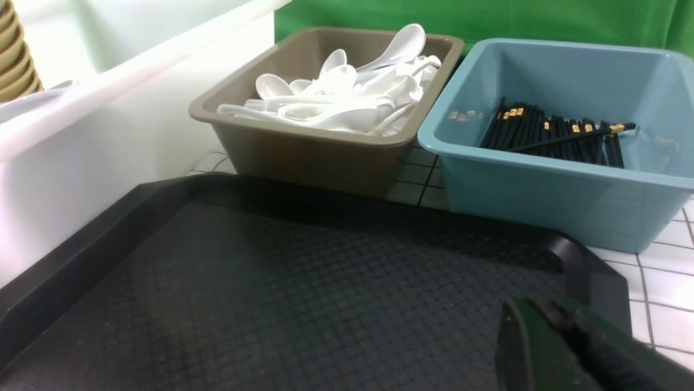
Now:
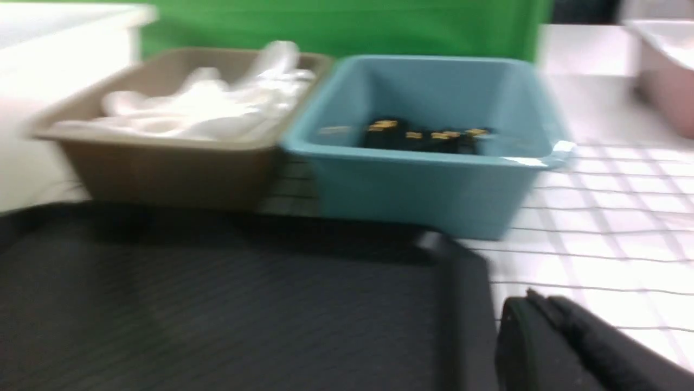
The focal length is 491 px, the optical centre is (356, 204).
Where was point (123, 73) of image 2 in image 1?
[267, 55]
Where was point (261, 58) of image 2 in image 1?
[393, 42]
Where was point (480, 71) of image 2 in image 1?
[628, 61]
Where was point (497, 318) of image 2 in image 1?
[633, 337]
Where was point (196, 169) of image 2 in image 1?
[334, 157]
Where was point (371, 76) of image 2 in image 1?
[504, 61]
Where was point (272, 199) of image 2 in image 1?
[398, 186]
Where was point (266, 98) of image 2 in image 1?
[399, 85]
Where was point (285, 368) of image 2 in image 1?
[411, 357]
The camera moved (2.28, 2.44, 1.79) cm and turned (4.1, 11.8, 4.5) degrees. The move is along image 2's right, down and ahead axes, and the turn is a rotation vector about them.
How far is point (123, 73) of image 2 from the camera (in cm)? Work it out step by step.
Match in image 1: (267, 55)
Lens distortion: small
Without the rotation = (267, 55) rotated by (-4.1, -11.8, -4.5) degrees = (149, 96)
Disparity in x = 149 - 123 = 26 px
Pixels from centre = 149 - 356 = -207 px
Depth = (focal length * move right - pixels from centre * move ahead) / disparity = (491 * 2.28 - (-207) * 1.79) / 26 = (1119.48 - (-370.53)) / 26 = 1490.01 / 26 = 57.3 cm
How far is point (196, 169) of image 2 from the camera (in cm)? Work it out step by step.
Match in image 1: (334, 157)
Lens distortion: small
Without the rotation = (334, 157) rotated by (-4.1, -11.8, -4.5) degrees = (228, 197)
Disparity in x = 228 - 196 = 32 px
Pixels from centre = 228 - 356 = -128 px
Depth = (focal length * move right - pixels from centre * move ahead) / disparity = (491 * 2.28 - (-128) * 1.79) / 32 = (1119.48 - (-229.12)) / 32 = 1348.6 / 32 = 42.1 cm
